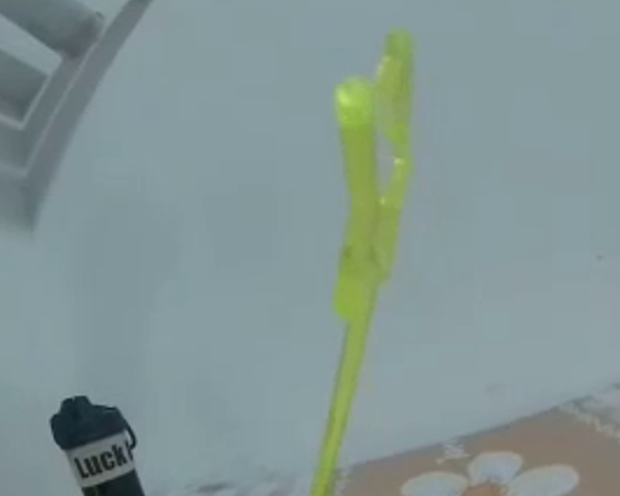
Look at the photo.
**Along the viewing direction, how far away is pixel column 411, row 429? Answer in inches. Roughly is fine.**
About 18in.

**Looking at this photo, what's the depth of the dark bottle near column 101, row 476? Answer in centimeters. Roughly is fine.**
I'd say 31cm.

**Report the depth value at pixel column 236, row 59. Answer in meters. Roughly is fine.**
Somewhere near 0.68m.

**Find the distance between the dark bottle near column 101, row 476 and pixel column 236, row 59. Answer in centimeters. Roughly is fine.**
Roughly 73cm in a straight line.

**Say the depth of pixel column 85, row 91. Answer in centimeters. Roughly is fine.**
The camera is 80cm from pixel column 85, row 91.

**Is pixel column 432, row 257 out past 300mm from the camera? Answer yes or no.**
Yes

